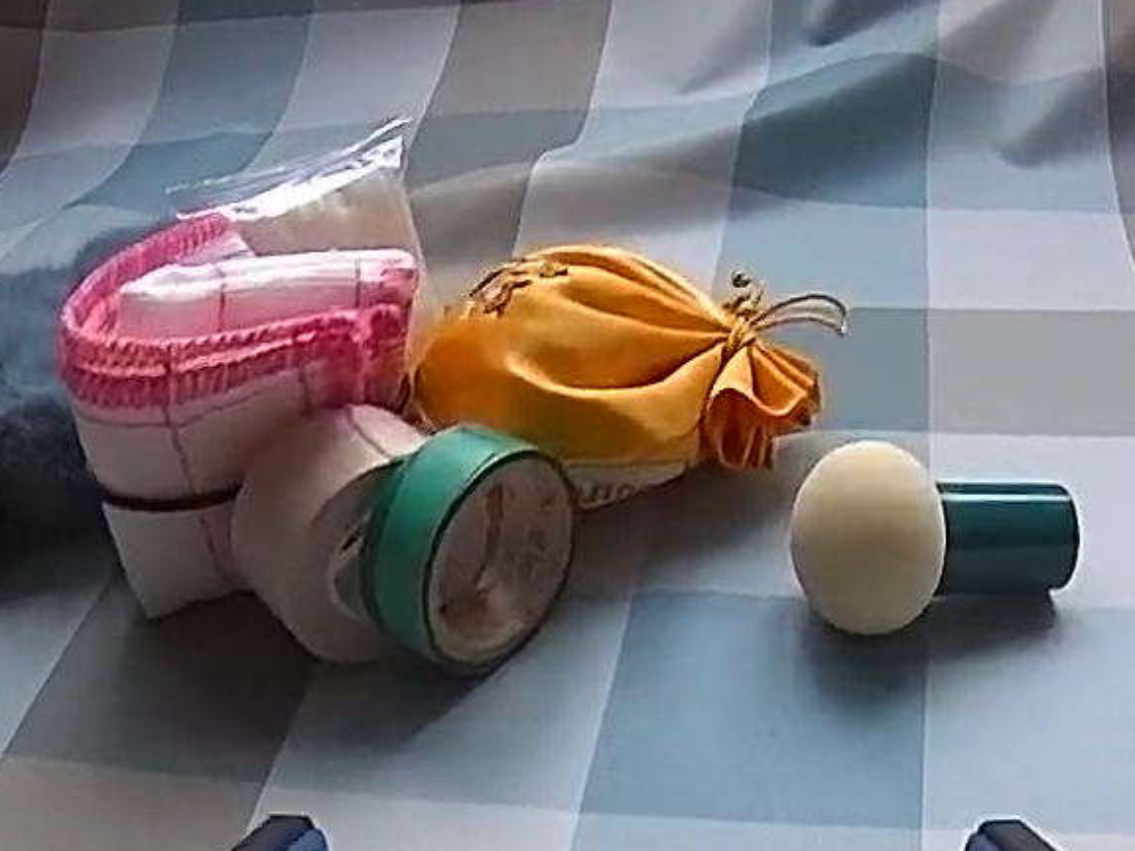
Sweeping the gripper from the image's right edge toward its left edge, which object does it meet first, the cream ball-headed stopper or the orange satin pouch?
the cream ball-headed stopper
If a person described the orange satin pouch as being to the left of the cream ball-headed stopper here, did they make an error?
no
